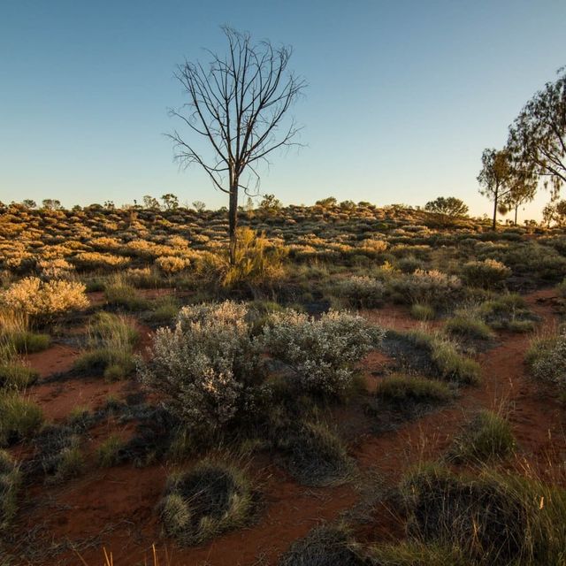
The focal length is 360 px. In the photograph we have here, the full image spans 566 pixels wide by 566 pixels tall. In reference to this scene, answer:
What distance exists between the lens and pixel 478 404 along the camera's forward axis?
4.63 meters

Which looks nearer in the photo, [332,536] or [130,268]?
[332,536]

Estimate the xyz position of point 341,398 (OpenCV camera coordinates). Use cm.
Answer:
(76, 150, 467)

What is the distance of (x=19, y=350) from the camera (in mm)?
6484

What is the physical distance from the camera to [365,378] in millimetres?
5379

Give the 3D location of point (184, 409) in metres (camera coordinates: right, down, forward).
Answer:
(-1.05, 1.35, 3.84)

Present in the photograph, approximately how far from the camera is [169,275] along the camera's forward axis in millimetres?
13453

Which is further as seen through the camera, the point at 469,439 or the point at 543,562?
the point at 469,439

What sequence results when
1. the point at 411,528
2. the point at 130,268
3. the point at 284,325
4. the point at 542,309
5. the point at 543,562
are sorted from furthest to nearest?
the point at 130,268
the point at 542,309
the point at 284,325
the point at 411,528
the point at 543,562

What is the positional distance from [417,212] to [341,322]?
4799 centimetres

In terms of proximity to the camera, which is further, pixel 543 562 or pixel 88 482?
pixel 88 482

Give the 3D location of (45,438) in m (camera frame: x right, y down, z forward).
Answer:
(-2.61, 1.70, 3.95)

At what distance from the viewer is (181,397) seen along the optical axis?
3902 millimetres

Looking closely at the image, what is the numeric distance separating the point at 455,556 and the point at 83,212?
45.0 m

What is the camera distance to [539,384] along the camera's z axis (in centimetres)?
511

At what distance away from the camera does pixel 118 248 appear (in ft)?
64.5

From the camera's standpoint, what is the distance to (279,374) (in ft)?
17.7

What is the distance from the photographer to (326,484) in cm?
324

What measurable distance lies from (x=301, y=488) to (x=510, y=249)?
19.1m

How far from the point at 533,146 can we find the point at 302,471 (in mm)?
27062

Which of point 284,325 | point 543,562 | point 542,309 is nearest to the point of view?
point 543,562

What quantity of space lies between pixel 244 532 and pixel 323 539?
612mm

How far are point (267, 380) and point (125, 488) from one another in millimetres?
2099
